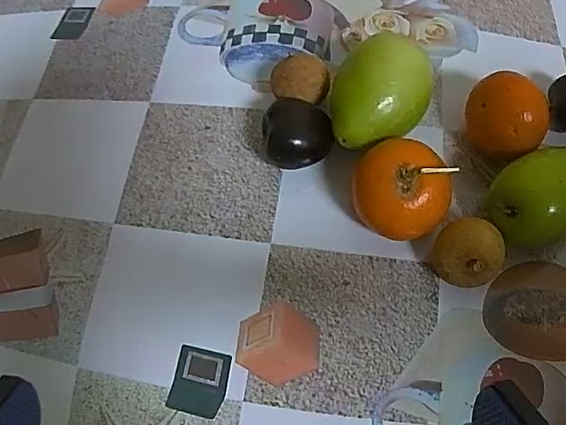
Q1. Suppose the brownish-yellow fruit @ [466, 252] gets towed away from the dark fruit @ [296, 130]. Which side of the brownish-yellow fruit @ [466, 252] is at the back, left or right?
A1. left

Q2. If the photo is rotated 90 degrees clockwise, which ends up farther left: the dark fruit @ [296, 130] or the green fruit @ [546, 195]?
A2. the green fruit

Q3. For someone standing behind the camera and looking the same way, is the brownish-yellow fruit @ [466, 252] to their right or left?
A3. right

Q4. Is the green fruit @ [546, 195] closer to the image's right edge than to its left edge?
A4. yes

